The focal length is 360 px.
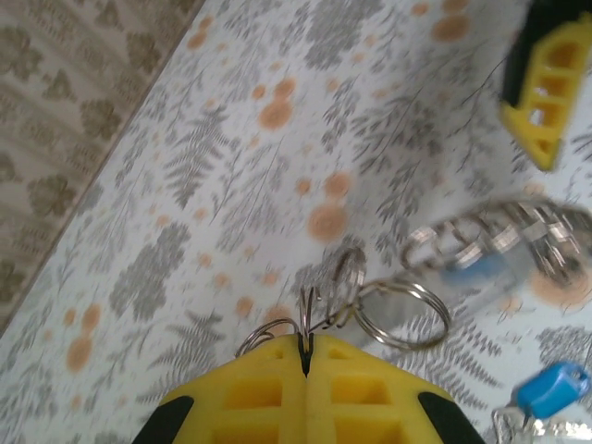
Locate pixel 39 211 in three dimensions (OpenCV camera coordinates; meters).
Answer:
(-0.385, -0.017, 0.528)

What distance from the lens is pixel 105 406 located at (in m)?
0.371

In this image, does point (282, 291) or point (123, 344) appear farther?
point (123, 344)

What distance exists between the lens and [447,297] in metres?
0.286

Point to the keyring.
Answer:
(406, 287)

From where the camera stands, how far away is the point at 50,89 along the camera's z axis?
0.508m

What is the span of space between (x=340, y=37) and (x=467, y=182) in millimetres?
268

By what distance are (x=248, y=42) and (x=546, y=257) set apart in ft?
1.581

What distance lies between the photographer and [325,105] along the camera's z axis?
42.4 centimetres

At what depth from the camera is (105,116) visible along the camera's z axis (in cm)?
58.2

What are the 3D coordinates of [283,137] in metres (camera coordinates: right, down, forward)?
(-0.019, -0.101, 0.429)

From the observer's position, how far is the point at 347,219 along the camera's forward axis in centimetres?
35.0

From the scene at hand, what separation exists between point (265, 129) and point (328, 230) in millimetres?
171

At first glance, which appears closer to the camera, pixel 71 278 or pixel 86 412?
pixel 86 412

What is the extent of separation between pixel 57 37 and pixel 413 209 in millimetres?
539

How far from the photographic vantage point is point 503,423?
0.786 feet

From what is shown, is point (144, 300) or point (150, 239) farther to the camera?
point (150, 239)

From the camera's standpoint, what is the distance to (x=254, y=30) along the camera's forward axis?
546 millimetres
